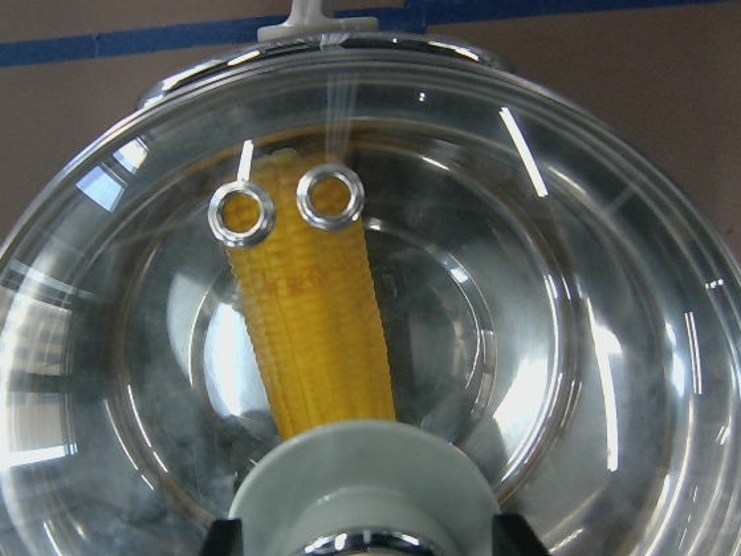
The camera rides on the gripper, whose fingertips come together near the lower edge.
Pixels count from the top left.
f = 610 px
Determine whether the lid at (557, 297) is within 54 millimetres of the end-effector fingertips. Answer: No.
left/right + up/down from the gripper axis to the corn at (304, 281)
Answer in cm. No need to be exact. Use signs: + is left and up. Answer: [2, 7]
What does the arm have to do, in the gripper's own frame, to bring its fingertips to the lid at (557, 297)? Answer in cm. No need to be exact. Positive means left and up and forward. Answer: [-8, 6, 8]
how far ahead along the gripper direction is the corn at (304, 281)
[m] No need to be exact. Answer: 0.05
